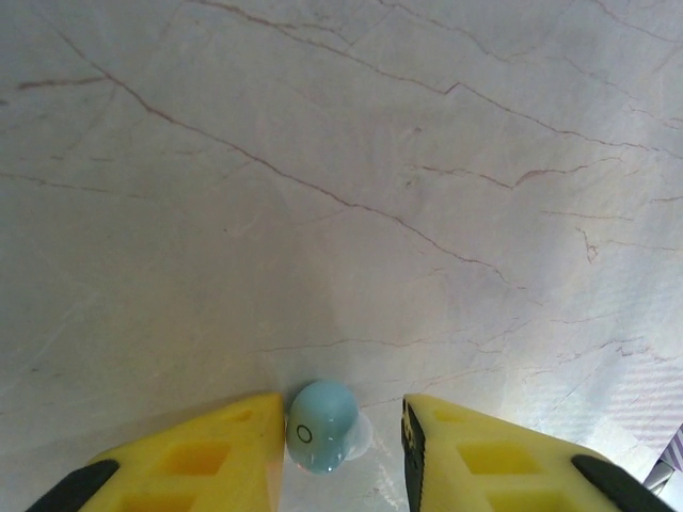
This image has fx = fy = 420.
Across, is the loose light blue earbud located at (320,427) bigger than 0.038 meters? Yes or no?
no

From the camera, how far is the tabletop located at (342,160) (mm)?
77 millimeters

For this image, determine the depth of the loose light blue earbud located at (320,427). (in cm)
8.8 centimeters

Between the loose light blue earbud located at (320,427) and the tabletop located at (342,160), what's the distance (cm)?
5.5 centimeters

